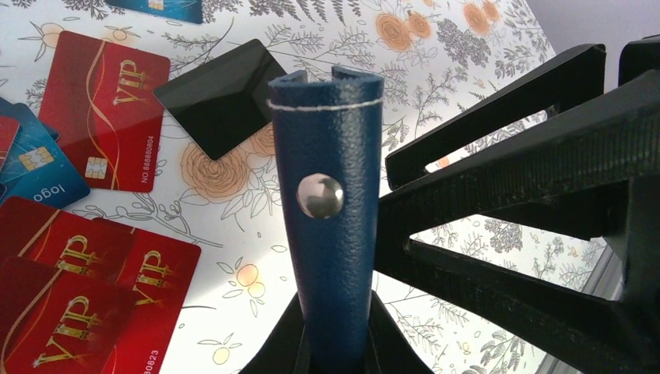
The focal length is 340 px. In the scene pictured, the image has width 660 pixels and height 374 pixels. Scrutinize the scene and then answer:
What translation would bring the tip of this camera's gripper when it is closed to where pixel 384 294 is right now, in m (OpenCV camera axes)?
(0.035, 0.040, 0.136)

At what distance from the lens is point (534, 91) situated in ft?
0.37

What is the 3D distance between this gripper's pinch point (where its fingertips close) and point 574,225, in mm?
92

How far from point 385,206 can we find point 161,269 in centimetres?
13.8

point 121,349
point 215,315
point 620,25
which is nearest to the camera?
point 121,349

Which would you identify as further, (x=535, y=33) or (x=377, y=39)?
(x=535, y=33)

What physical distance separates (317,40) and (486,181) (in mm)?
232

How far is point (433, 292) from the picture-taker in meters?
0.09

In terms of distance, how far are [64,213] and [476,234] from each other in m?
0.29

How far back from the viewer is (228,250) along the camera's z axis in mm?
190

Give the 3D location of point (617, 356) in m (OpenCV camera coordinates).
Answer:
(0.056, 0.033, 0.065)

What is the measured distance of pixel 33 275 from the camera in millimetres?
145

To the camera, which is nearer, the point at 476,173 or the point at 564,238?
the point at 476,173

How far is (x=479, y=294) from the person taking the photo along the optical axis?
79 mm

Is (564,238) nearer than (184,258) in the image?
No

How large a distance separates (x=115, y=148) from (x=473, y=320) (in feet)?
0.89

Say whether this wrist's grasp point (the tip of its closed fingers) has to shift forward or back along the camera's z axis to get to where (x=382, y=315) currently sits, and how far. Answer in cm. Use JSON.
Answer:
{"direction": "back", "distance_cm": 2.2}

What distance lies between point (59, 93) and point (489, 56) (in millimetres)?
397

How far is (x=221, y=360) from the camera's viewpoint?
173mm

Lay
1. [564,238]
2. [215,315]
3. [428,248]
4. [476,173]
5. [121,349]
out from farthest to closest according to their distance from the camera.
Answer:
[564,238] > [215,315] > [121,349] > [428,248] > [476,173]

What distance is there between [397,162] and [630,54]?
75 mm

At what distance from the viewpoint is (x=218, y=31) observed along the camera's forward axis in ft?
0.74

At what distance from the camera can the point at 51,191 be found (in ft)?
0.51

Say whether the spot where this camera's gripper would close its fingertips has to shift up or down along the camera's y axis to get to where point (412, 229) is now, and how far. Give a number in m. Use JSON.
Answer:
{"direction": "up", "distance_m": 0.024}

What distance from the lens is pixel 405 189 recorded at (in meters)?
0.08

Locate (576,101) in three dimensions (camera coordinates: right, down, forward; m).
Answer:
(0.080, -0.028, 0.109)

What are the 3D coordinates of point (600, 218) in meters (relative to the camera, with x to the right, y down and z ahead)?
(0.094, 0.011, 0.117)
